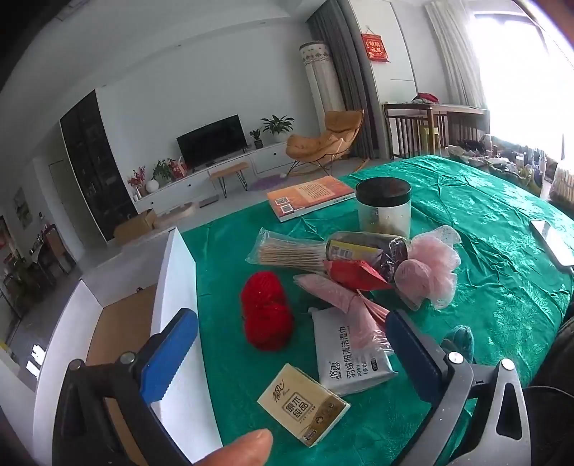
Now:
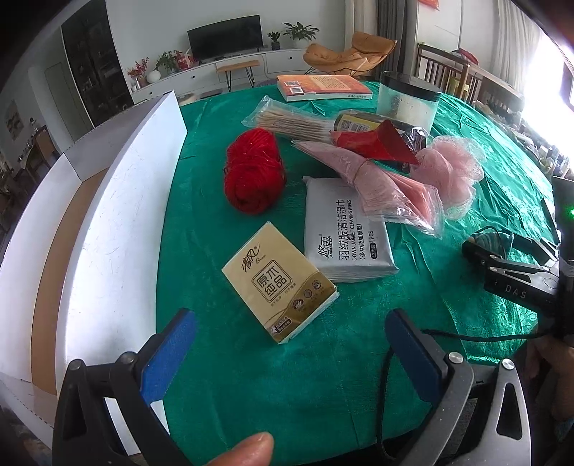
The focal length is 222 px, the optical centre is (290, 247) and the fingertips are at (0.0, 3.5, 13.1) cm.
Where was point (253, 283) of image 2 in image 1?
[283, 409]
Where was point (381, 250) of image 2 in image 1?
[381, 362]
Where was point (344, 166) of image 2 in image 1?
[337, 303]
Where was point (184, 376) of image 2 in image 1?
out of view
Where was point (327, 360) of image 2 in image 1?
[350, 450]
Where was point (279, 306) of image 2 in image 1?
[306, 423]
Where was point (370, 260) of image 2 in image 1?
[372, 373]
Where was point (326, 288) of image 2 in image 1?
[338, 405]
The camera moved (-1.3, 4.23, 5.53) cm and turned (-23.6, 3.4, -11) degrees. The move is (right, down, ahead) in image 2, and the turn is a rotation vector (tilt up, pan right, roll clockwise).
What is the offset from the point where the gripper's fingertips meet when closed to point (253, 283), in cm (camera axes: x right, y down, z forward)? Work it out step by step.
In image 1: (283, 409)
Lens distortion: too large to triangulate
Estimated depth ≈ 15.6 cm
Right of the camera = (x − centre x) × depth ÷ focal length = (253 − 290) × 15.6 ÷ 222 = -2.6 cm
Down from the camera = (y − centre y) × depth ÷ focal length = (283 − 247) × 15.6 ÷ 222 = 2.5 cm
From the fingertips = (right, down, depth) − fingertips = (-2.6, 2.5, 15.6) − (0.0, 3.5, 13.1) = (-2.6, -1.0, 2.5) cm
Between the fingers? no
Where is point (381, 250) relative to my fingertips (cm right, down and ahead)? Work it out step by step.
In image 1: (381, 362)
Lens distortion: too large to triangulate
Estimated depth ≈ 17.5 cm
Right of the camera ≈ 7.7 cm
Down from the camera ≈ 0.3 cm
From the fingertips = (right, down, depth) − fingertips = (7.7, 0.3, 17.5) − (0.0, 3.5, 13.1) = (7.7, -3.2, 4.4) cm
Between the fingers? no
